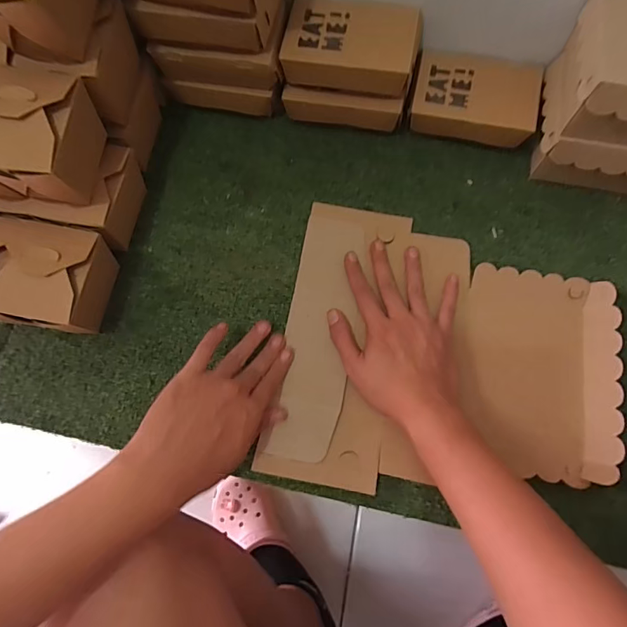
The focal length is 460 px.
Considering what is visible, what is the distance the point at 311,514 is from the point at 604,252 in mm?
628

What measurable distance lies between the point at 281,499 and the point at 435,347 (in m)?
0.502

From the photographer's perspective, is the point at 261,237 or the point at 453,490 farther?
the point at 261,237

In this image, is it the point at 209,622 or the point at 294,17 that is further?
the point at 294,17

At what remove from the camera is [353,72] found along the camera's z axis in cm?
50.3

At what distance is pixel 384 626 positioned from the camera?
0.775 m

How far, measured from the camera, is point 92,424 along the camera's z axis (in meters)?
0.477

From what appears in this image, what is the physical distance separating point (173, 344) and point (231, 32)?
337 millimetres

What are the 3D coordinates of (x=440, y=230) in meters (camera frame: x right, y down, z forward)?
(0.148, -0.097, 0.537)

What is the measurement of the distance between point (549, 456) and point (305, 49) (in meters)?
0.494

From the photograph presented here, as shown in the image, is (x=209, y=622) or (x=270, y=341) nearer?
(x=209, y=622)

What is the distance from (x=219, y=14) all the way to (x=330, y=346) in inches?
14.10

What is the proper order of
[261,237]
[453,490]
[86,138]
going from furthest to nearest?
[261,237] > [86,138] > [453,490]

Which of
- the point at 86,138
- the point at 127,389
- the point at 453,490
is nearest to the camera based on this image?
the point at 453,490

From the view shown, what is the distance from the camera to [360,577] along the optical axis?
0.807 m

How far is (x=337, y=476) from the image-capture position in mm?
442

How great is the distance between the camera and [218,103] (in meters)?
0.574

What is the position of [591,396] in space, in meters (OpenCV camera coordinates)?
(0.281, 0.084, 0.468)

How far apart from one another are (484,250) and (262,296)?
262 millimetres

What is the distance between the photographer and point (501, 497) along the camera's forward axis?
13.89 inches

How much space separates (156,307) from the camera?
521 mm

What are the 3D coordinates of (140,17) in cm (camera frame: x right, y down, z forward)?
(-18.2, -31.2, 47.2)

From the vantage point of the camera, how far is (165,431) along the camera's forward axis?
0.356m
